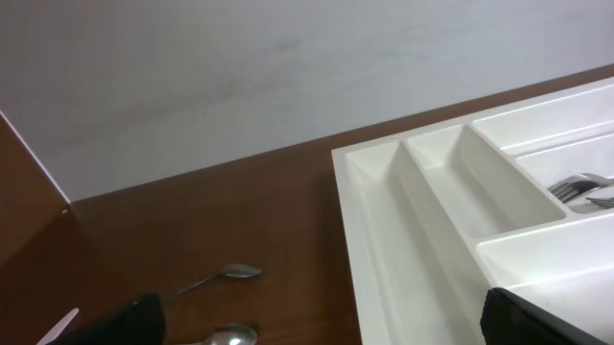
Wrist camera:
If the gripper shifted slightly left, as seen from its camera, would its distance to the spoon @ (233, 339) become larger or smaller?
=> smaller
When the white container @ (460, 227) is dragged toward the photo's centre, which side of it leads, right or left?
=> left
